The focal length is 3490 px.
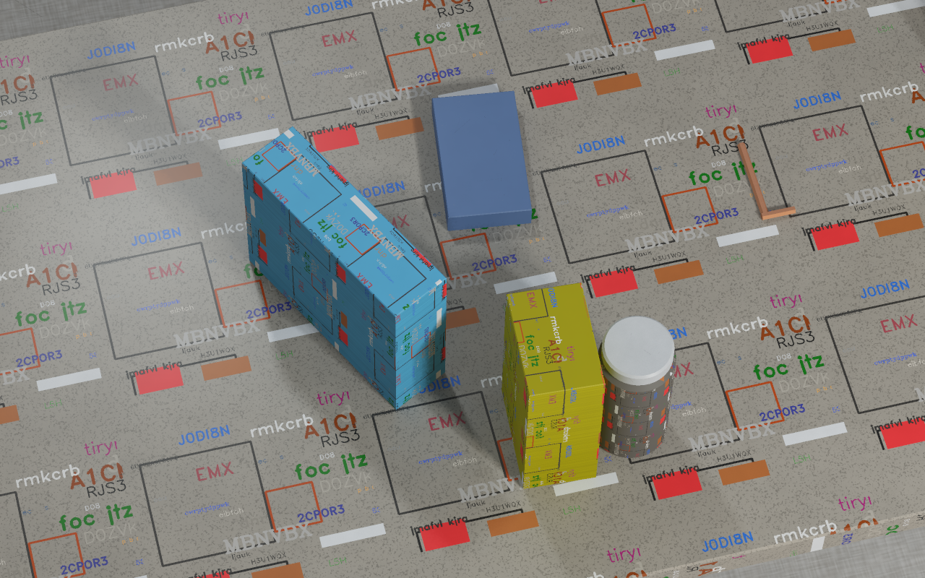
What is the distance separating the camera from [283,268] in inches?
119.90

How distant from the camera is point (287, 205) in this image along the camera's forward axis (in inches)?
115.92

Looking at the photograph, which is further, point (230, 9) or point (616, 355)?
point (230, 9)

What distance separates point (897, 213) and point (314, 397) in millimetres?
555

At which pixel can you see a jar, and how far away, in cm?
[636,385], 290.2 cm

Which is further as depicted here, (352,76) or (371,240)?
(352,76)

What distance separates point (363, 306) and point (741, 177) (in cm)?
41.8

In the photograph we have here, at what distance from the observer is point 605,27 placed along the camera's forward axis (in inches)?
127.51

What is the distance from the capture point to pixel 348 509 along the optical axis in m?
2.986

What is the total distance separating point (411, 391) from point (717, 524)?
0.947 ft

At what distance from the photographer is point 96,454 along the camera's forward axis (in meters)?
3.010

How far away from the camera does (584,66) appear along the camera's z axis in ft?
10.554

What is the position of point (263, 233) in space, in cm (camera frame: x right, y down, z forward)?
(-17.3, -4.8, 303.2)

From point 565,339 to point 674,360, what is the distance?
0.102 m

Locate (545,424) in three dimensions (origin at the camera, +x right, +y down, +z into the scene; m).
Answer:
(0.069, 0.113, 2.900)

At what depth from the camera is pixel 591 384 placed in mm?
2857

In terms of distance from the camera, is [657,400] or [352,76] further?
[352,76]

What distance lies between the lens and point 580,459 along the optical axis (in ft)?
9.738
